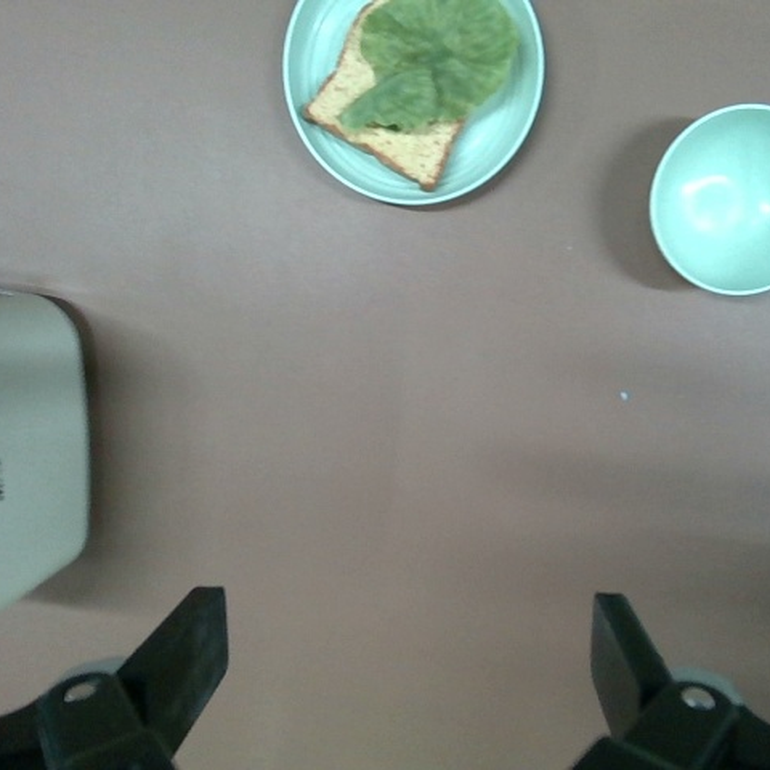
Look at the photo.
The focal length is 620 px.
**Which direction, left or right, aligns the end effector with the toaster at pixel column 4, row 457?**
Left

